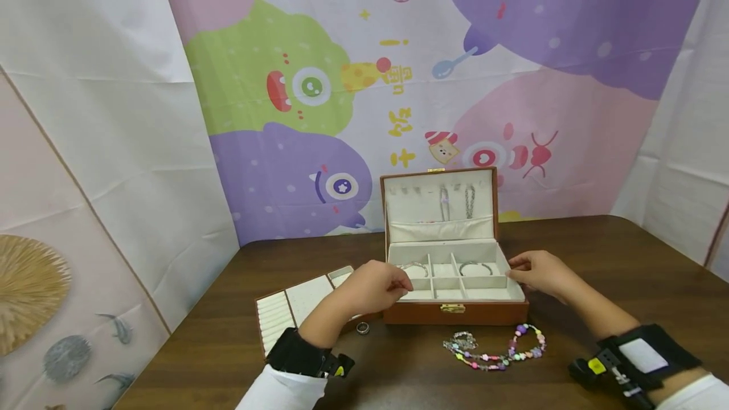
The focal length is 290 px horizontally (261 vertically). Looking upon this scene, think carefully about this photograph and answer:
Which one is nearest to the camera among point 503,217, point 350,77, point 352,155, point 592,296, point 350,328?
point 592,296

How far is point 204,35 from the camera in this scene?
553 mm

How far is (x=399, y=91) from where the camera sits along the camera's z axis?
1.968ft

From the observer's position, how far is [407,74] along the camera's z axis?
58.2 centimetres

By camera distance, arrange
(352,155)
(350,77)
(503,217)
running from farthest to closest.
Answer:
(503,217) > (352,155) > (350,77)

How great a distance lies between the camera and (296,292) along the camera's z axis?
22.63 inches

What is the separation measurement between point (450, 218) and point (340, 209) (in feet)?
0.955

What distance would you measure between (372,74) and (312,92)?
132 millimetres

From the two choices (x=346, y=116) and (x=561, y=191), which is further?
(x=561, y=191)

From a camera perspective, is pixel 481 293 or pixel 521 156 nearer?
pixel 481 293

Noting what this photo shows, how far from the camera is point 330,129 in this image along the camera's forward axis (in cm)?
64.0

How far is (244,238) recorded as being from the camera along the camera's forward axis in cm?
79.2

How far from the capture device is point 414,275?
0.607m

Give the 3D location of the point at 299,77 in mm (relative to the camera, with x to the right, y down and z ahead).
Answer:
(-139, -292, 587)

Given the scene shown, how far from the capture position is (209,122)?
63.7 centimetres

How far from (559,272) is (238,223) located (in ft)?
2.365

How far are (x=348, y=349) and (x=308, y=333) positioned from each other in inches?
5.78

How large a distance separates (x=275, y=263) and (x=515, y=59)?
0.720 metres

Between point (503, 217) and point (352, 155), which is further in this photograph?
point (503, 217)

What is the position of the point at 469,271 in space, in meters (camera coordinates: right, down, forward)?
(0.210, 0.149, 0.586)

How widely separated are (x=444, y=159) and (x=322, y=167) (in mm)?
290

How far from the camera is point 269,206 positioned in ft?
2.514

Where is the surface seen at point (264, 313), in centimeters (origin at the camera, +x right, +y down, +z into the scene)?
(-19.4, 22.4, 53.9)
